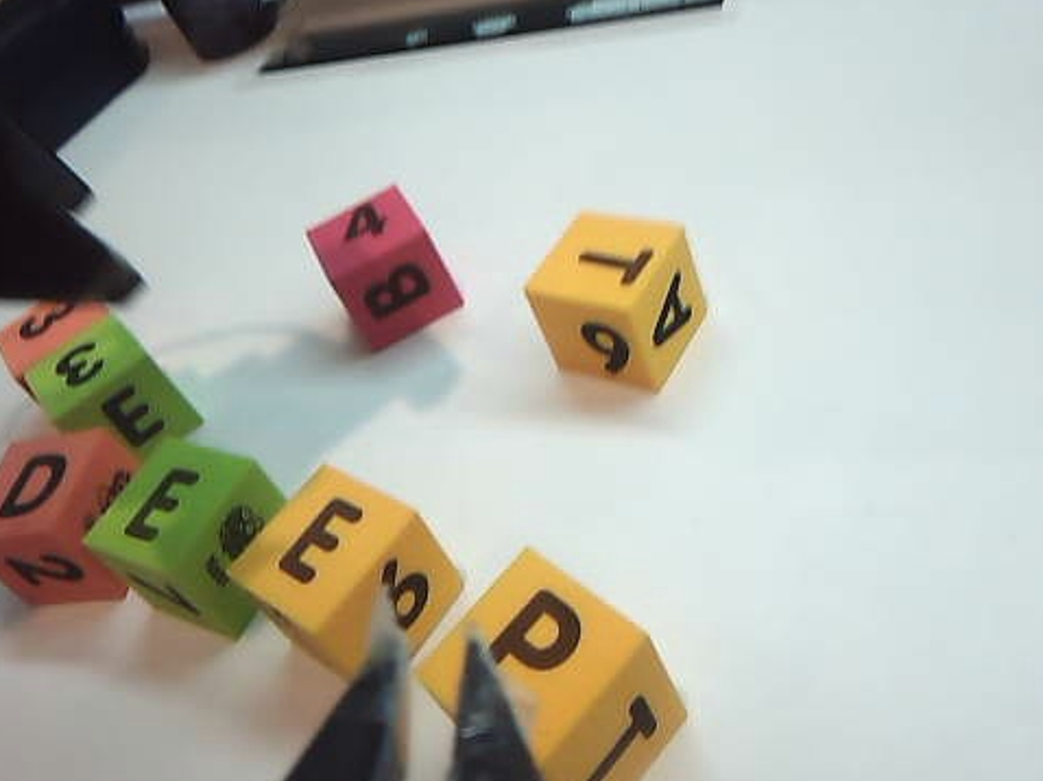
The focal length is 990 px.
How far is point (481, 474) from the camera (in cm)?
40.2
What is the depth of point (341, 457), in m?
0.435
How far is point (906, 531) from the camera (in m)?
0.325
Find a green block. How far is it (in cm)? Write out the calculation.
Position in the image: (197, 502)
Edge pixels: (158, 606), (217, 449)
Span in pixels = sqrt((217 - 158)**2 + (606 - 449)**2) = 168 px
Actual span ~ 6.3 cm
Depth = focal length * actual span / span in pixels = 990 * 6.3 / 168 = 37.1 cm
